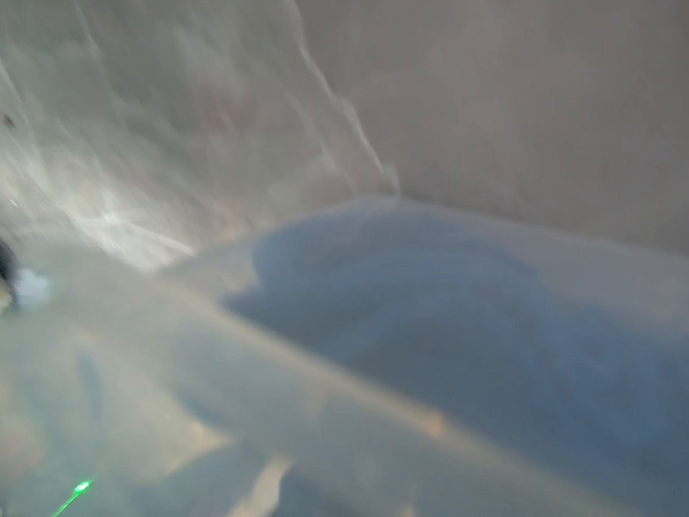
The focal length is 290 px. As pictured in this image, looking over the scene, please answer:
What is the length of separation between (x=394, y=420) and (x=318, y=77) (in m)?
0.090

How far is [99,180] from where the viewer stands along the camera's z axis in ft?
0.542

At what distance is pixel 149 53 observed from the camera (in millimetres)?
112

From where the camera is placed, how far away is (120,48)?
120 mm

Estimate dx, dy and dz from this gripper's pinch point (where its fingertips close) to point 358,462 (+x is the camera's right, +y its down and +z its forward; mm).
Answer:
(-7, -3, -25)

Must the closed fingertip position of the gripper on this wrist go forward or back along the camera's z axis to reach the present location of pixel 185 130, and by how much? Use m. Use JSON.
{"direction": "forward", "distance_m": 0.021}

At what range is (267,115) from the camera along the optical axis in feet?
0.308

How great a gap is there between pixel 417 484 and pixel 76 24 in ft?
0.653

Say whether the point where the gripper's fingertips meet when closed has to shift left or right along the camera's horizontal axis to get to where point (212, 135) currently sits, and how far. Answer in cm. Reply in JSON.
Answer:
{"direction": "left", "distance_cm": 5.8}

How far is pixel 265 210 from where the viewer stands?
0.108m

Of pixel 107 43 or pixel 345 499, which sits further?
pixel 107 43

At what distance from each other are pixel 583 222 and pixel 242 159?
10.4 centimetres

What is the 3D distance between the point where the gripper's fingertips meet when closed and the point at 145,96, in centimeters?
14.3

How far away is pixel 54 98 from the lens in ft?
0.521

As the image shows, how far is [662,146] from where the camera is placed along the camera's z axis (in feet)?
0.159

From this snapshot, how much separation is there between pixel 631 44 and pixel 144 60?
0.483ft

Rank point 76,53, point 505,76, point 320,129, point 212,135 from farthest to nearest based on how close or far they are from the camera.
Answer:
point 76,53
point 212,135
point 320,129
point 505,76

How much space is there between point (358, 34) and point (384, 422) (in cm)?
9.9

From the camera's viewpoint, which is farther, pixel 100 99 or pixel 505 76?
pixel 100 99

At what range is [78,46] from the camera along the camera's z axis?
0.437 ft

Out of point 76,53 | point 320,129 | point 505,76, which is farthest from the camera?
point 76,53

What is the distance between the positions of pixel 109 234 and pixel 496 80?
20.8cm

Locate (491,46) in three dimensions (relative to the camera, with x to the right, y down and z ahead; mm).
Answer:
(31, -42, 57)

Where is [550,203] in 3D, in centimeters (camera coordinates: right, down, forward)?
(4.7, -1.2, 6.1)

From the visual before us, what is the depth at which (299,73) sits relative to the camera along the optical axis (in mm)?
83

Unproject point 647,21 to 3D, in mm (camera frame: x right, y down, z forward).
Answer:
(53, -39, 44)

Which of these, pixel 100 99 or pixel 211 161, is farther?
pixel 100 99
